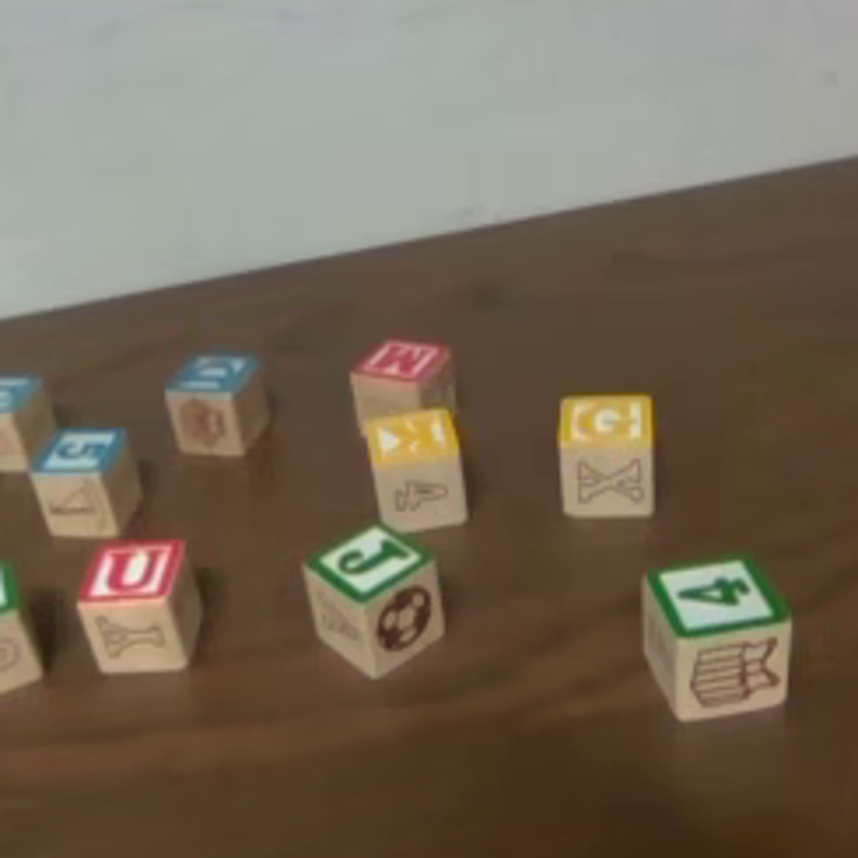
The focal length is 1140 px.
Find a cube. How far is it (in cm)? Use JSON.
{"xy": [716, 614], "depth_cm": 29.8}
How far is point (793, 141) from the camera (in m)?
0.607
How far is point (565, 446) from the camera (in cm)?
38.0
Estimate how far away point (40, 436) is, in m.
0.490
